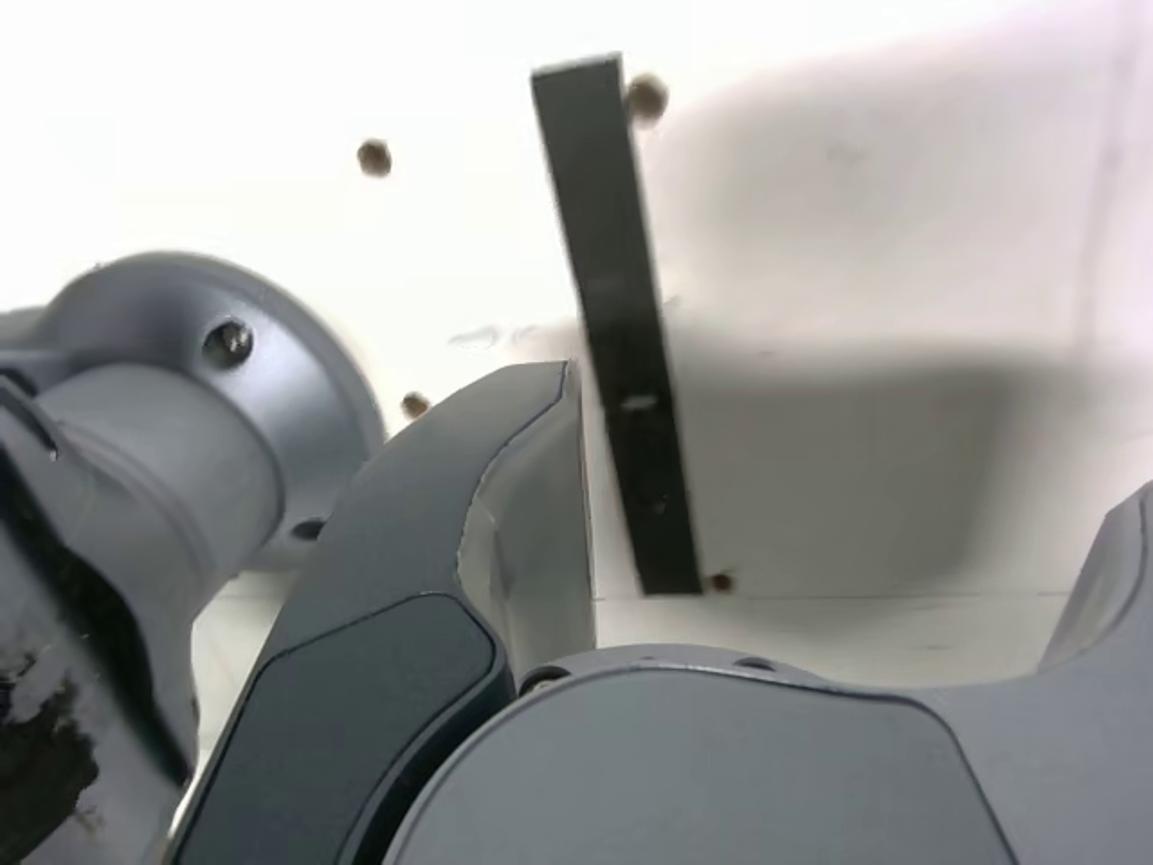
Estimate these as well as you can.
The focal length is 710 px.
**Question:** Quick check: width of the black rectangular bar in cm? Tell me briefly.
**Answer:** roughly 1.8 cm

